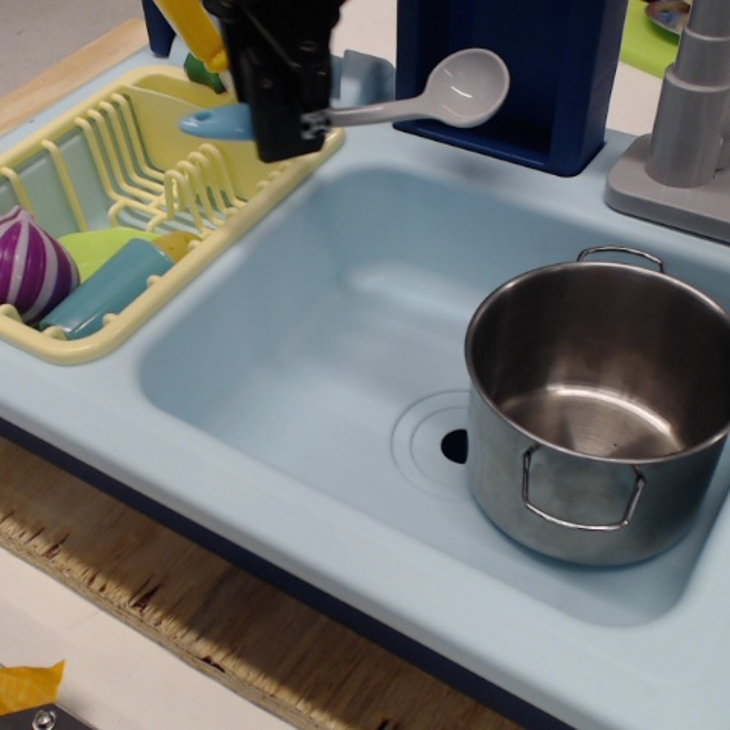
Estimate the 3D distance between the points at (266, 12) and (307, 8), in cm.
1.4
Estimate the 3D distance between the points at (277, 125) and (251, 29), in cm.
3.6
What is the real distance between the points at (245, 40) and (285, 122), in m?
0.035
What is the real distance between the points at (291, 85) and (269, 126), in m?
0.025
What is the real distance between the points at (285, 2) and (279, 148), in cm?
5.8
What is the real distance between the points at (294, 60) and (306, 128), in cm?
2.5
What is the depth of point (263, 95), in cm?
31.8
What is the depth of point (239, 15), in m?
0.337
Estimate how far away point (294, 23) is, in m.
0.300
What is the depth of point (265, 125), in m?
0.329
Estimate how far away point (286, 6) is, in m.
0.305
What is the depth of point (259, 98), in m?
0.318
